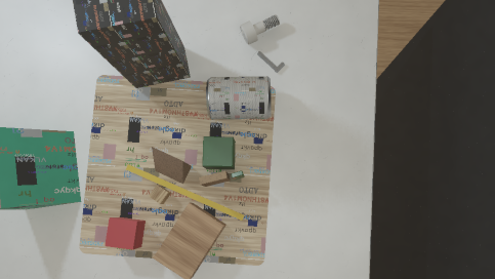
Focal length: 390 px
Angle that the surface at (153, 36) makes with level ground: 90°
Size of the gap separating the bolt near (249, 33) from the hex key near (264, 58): 1.8 cm
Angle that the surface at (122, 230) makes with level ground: 0°
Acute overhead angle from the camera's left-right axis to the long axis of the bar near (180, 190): 24°
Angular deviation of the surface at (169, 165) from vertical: 24°
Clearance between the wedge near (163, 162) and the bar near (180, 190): 0.7 cm
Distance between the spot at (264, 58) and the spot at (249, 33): 5.4 cm
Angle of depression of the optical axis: 80°
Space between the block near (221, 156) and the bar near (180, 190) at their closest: 4.9 cm
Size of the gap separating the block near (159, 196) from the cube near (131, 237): 4.3 cm
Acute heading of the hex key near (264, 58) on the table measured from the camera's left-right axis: 43°
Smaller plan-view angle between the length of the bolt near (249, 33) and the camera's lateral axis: 26°
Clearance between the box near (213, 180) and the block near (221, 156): 0.8 cm
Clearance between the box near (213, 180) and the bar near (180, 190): 1.9 cm
